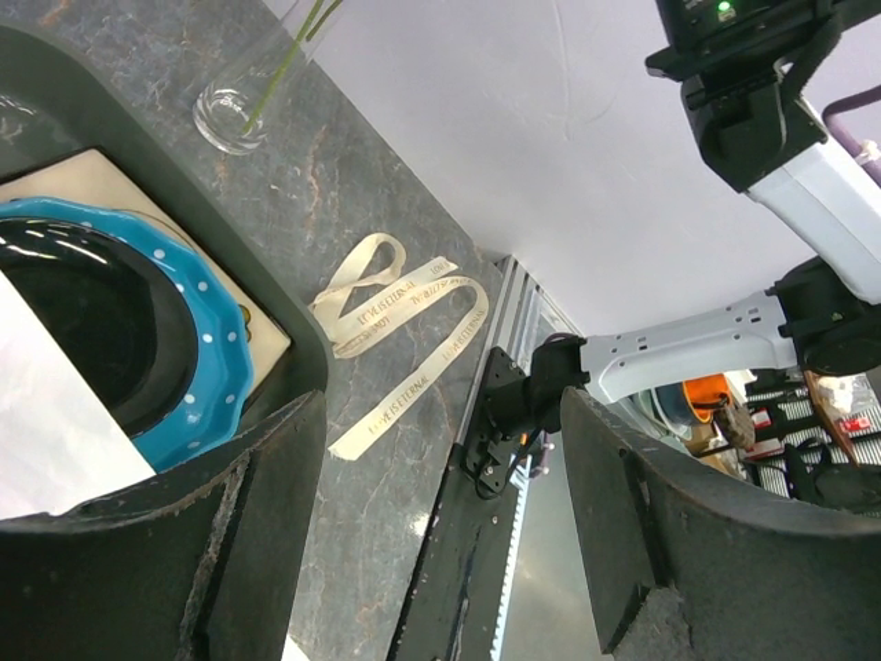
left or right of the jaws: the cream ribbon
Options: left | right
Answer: left
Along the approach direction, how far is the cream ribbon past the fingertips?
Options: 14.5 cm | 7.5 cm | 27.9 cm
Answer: 27.9 cm
